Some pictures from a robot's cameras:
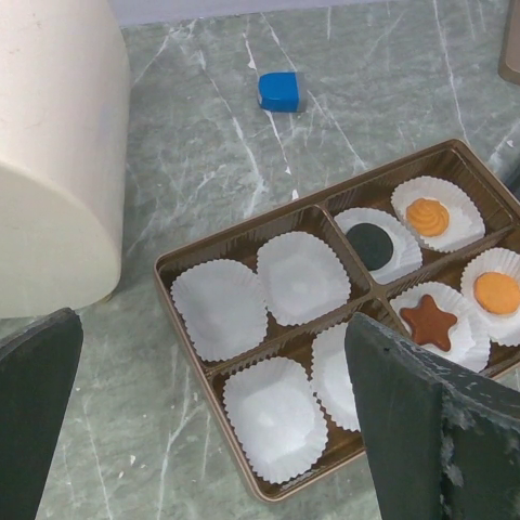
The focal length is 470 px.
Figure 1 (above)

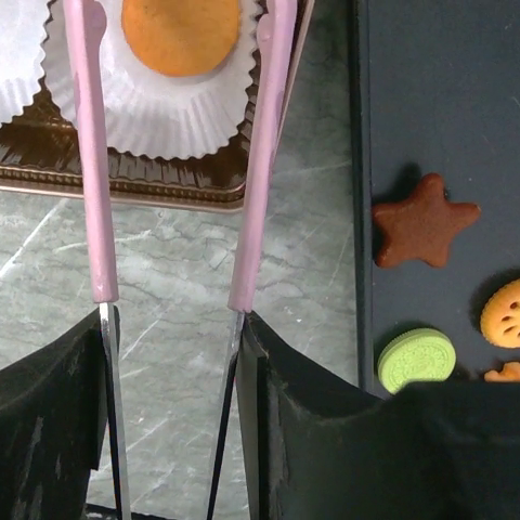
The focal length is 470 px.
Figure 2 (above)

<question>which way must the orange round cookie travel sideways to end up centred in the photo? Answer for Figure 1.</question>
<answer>left</answer>
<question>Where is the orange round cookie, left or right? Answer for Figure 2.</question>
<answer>left</answer>
